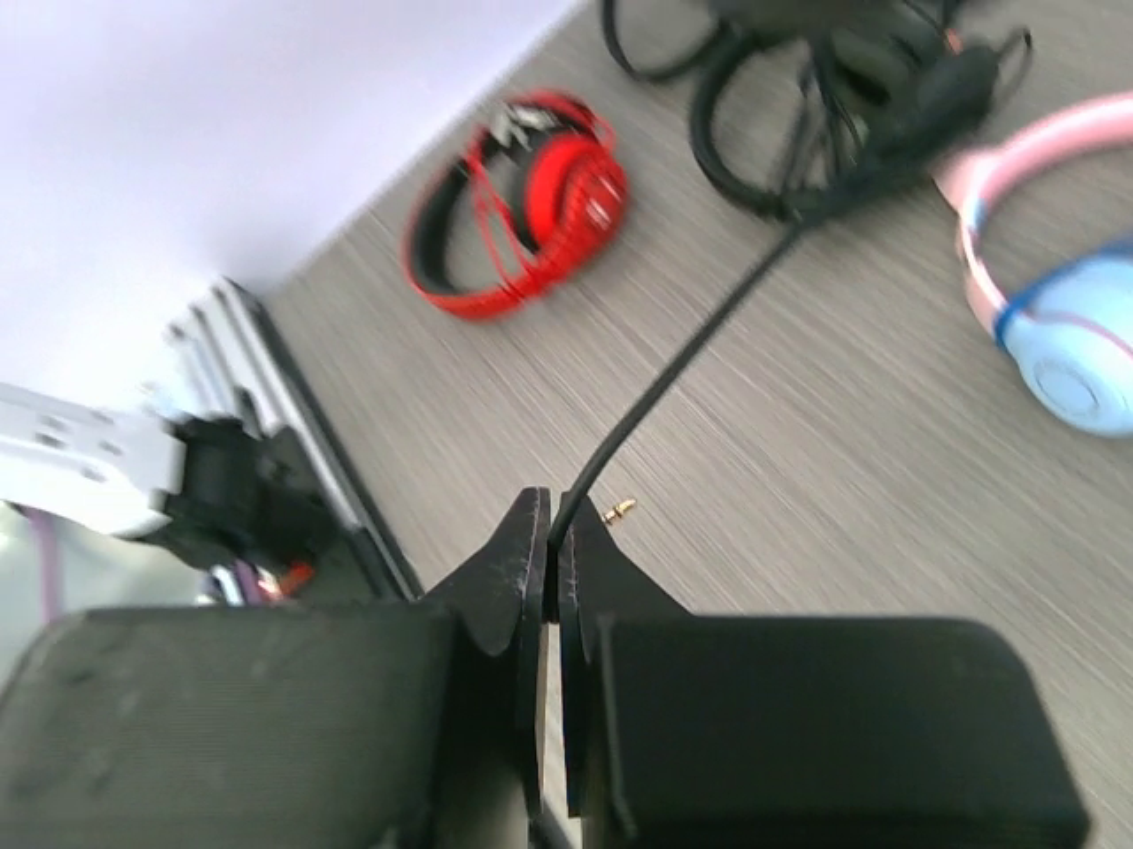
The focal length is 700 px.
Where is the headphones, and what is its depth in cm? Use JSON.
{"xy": [563, 207], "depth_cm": 48.1}
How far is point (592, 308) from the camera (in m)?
0.520
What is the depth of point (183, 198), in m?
0.631
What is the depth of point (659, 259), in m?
0.513
